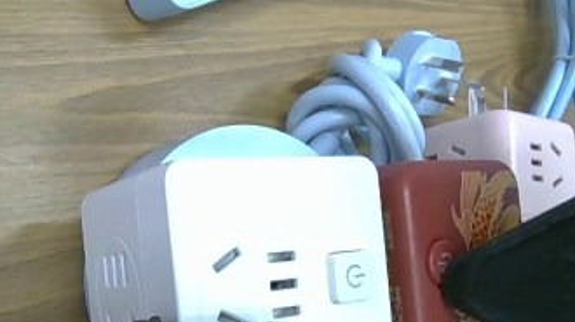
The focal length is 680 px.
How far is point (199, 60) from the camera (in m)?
0.25
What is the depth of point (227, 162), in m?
0.15
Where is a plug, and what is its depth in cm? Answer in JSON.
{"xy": [213, 246], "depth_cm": 14.5}
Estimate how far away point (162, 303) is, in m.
0.14
